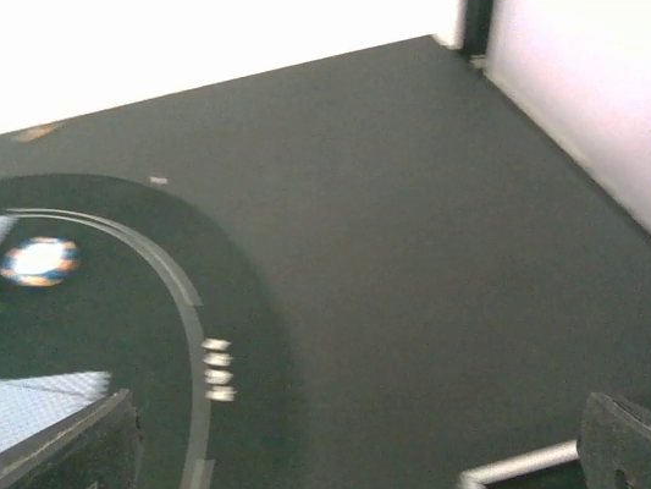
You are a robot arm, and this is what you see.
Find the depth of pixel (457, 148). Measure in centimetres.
39.1 cm

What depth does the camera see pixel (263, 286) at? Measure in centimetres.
31.2 cm

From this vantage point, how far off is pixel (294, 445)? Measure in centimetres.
23.9 cm

